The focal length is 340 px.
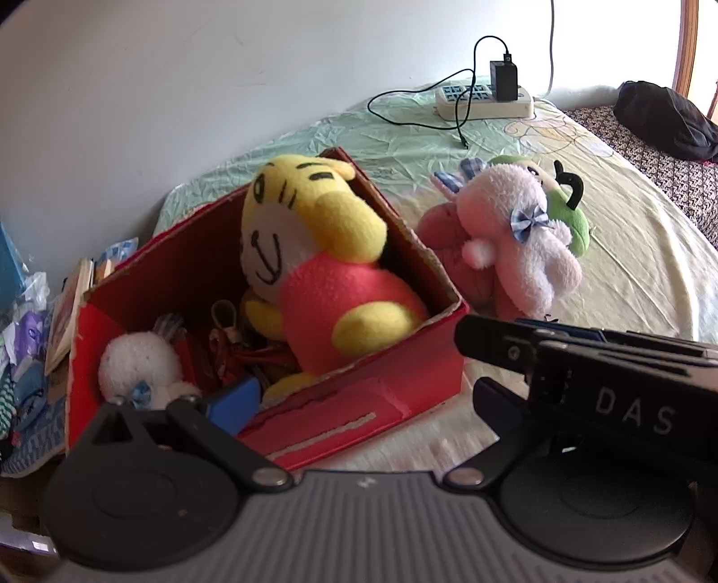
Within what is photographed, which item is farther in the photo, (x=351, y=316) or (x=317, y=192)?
(x=317, y=192)

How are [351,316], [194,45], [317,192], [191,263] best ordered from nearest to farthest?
[351,316], [317,192], [191,263], [194,45]

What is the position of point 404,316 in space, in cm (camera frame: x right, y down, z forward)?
(1.6, 0.9, 16.0)

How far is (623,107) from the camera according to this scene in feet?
1.931

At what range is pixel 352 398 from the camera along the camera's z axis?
16.9 cm

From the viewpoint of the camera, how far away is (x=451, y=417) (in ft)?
0.792

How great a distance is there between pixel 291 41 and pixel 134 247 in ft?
1.615

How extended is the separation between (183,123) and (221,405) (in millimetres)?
612

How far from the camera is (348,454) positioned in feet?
0.788

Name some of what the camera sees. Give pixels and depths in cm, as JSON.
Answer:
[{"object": "red cardboard box", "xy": [382, 381], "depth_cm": 16.9}, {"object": "small white plush", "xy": [135, 363], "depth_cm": 20.4}, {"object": "bed sheet", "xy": [628, 233], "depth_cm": 29.5}, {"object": "black charger", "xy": [505, 81], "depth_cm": 40.9}, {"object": "power strip", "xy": [485, 101], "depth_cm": 44.9}]

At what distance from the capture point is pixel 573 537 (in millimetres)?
38

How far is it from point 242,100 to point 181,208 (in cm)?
22.8

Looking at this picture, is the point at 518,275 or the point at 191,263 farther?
the point at 191,263

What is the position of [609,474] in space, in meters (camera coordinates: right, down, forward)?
(0.052, 0.038, 0.051)

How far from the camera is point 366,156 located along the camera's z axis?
0.468 m

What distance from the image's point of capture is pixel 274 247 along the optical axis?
19.6 cm

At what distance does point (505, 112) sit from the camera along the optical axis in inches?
17.90

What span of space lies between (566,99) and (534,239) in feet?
2.558
